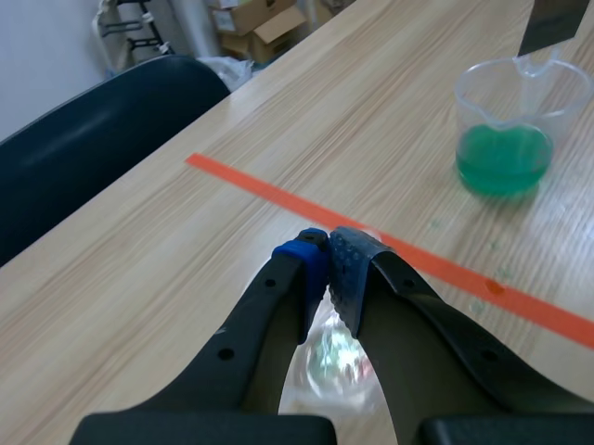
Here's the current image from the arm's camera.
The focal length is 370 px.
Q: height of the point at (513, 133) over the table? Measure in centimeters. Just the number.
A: 6.9
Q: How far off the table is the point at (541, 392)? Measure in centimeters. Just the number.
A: 18.7
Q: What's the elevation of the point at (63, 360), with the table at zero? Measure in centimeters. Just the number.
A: 0.0
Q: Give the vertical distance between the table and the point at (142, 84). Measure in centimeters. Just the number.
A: 5.6
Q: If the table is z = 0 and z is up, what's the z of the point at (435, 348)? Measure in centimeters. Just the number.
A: 17.9
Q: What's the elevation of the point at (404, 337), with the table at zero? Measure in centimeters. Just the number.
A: 17.0
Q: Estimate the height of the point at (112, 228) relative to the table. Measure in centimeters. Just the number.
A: 0.0
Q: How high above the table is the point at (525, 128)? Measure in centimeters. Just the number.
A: 7.3
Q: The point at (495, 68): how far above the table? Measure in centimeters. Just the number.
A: 8.1
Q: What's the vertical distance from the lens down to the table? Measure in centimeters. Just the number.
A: 25.6
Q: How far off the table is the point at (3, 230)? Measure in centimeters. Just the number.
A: 1.9
